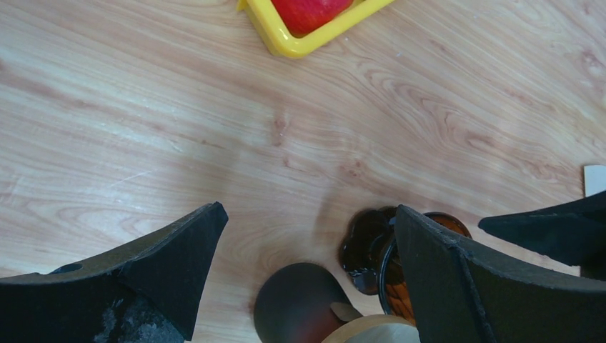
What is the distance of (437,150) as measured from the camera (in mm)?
361

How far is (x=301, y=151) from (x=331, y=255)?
111 millimetres

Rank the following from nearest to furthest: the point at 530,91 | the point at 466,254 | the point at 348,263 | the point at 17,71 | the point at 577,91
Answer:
the point at 466,254, the point at 17,71, the point at 348,263, the point at 530,91, the point at 577,91

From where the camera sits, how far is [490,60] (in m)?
0.385

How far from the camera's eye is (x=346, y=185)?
0.320m

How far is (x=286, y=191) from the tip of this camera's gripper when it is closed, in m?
0.148

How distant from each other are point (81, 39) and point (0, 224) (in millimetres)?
147

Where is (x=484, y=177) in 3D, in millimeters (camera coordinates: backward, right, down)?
(-391, 224, 4)

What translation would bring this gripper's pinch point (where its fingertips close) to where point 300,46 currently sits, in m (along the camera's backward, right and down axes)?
(-0.080, -0.005, -0.113)

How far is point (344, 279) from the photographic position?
0.324 m

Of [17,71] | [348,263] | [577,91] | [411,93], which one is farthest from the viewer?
[577,91]

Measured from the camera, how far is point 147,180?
0.828 ft

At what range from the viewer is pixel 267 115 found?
0.286 m

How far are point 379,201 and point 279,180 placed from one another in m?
0.115

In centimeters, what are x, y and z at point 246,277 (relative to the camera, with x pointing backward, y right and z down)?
(-28.6, -5.7, 9.6)

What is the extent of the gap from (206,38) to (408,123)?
22.2 cm

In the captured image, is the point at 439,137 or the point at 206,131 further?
the point at 439,137

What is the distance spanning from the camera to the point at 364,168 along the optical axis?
0.327 metres

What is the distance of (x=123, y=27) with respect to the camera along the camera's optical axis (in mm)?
241

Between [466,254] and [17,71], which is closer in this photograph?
[466,254]

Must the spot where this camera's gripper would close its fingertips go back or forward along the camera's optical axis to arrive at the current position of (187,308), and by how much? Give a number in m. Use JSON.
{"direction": "back", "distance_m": 0.038}

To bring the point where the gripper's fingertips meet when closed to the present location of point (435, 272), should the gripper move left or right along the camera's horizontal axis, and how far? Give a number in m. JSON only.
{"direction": "right", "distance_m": 0.044}

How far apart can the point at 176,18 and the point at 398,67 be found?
0.223m

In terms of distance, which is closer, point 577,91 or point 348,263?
point 348,263

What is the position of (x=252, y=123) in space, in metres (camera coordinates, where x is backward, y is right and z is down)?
(-0.282, -0.051, -0.046)

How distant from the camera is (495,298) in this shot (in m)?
0.070

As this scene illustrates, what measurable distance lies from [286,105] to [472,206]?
26.6cm
